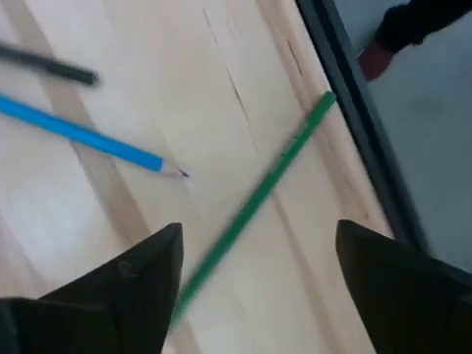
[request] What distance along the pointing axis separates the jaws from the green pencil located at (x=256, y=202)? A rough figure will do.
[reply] 0.06 meters more.
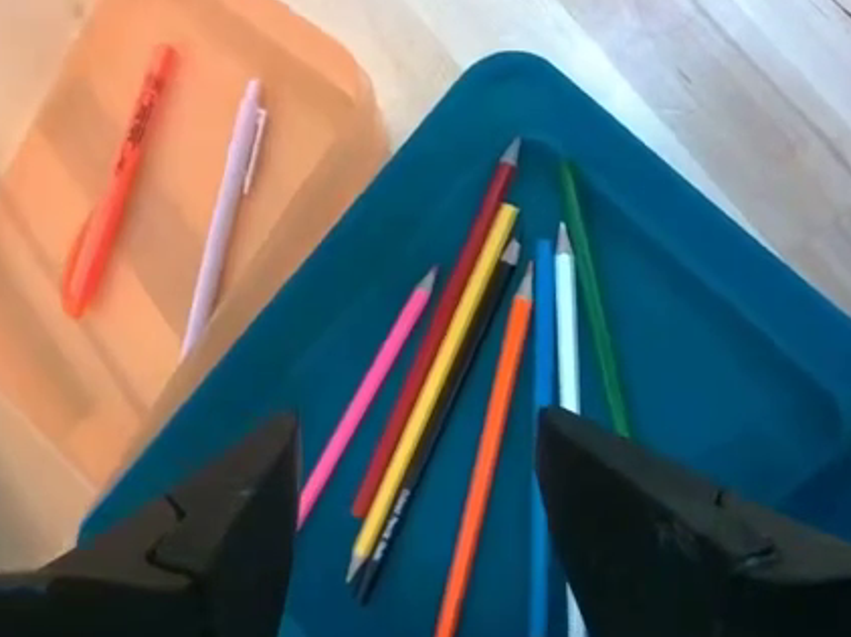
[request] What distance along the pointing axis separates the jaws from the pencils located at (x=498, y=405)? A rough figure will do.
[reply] 0.14 meters more.
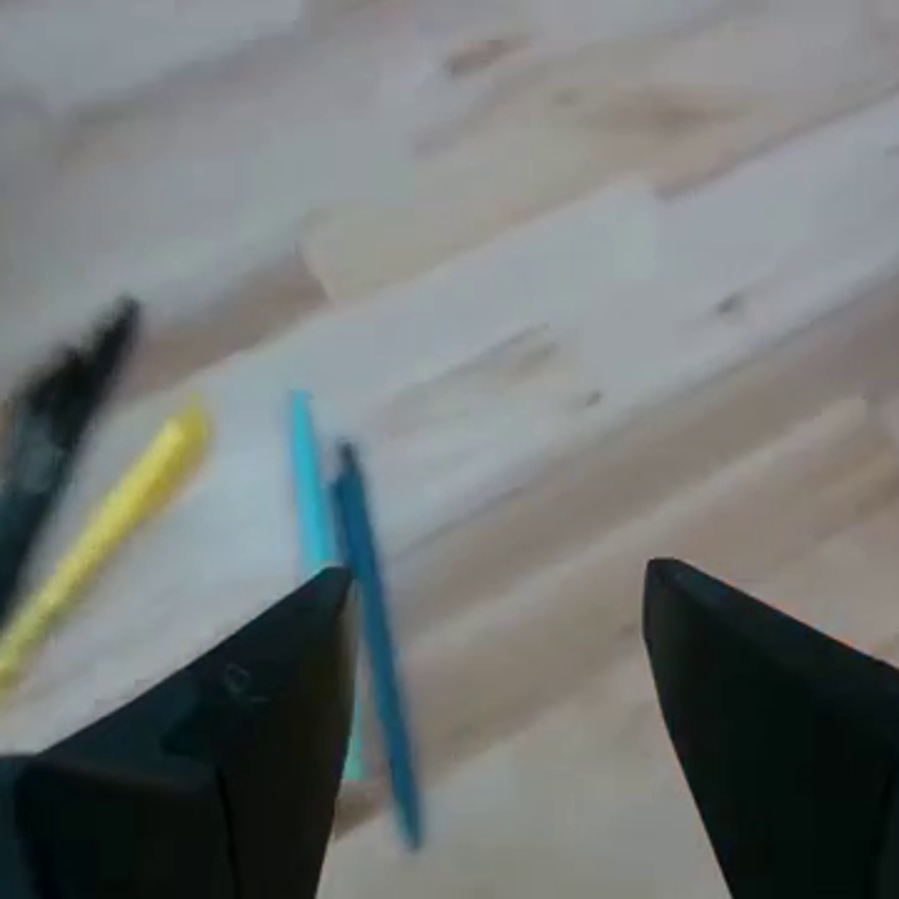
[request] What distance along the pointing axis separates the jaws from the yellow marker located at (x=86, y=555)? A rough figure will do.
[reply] 0.16 meters more.
